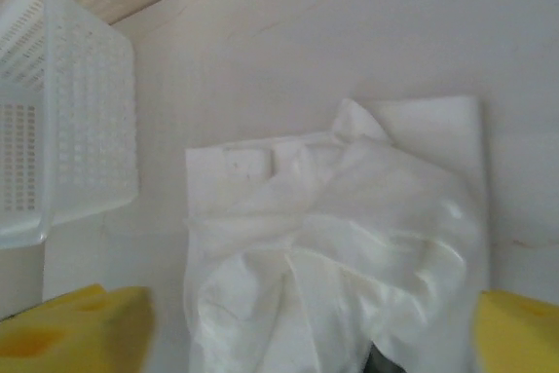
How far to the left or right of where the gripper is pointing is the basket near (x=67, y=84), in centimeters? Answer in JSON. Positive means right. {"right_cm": -22.4}
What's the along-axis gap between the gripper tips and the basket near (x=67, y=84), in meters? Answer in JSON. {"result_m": 0.272}
